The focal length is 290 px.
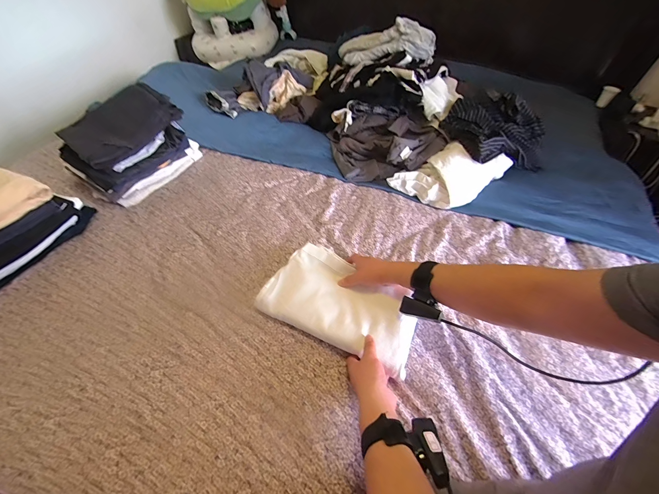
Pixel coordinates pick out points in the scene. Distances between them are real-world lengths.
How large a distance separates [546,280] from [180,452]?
558 mm

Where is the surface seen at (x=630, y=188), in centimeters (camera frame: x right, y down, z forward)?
(88.8, -17.2, 86.5)

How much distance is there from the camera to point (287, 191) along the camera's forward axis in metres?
0.825

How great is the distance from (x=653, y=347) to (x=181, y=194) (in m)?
0.891

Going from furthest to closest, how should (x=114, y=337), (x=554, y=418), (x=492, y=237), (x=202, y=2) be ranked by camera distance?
1. (x=202, y=2)
2. (x=492, y=237)
3. (x=114, y=337)
4. (x=554, y=418)

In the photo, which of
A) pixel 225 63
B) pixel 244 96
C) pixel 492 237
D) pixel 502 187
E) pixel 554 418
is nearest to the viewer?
pixel 554 418

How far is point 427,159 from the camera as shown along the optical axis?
821 millimetres

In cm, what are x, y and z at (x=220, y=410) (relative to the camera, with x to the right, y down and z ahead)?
(-17.7, 26.5, 47.4)

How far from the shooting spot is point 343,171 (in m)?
0.868

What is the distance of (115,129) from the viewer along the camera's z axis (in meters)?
0.698

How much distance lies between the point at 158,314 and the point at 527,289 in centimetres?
61.9

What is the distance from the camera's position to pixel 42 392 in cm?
46.5

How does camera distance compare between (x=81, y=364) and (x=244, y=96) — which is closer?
(x=81, y=364)

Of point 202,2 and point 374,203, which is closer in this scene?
point 374,203

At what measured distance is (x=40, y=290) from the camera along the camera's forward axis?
581 mm

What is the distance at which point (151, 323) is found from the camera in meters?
0.556

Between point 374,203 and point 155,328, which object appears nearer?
point 155,328

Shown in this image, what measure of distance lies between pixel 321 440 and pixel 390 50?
100.4cm

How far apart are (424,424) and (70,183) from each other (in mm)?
1006

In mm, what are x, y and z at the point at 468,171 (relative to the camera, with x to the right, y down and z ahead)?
(379, -206, 798)

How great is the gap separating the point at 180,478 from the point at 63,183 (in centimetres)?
80.5

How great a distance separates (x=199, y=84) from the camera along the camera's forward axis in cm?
109.5

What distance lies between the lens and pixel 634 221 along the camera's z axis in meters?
0.773
